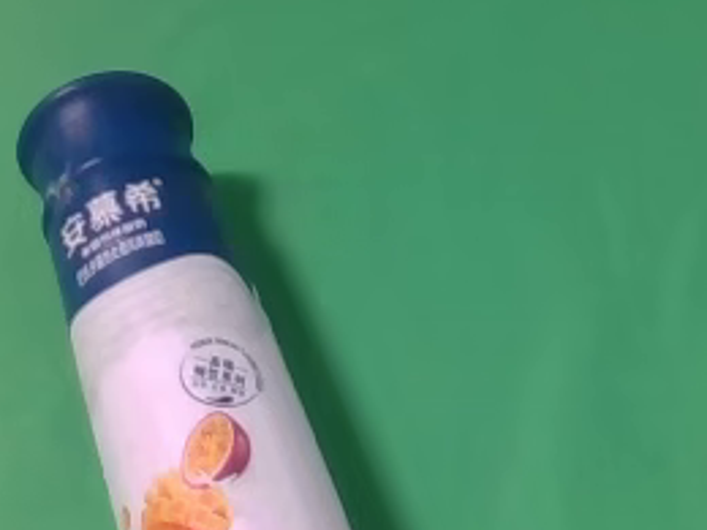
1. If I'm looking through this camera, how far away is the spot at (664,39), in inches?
About 20.4 in.
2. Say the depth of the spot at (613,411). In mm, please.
About 429 mm.
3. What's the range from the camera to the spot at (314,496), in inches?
About 14.7 in.
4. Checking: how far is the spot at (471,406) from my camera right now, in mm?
About 432 mm.
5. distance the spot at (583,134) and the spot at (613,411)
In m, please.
About 0.100 m.
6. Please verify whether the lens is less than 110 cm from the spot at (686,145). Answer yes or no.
Yes.
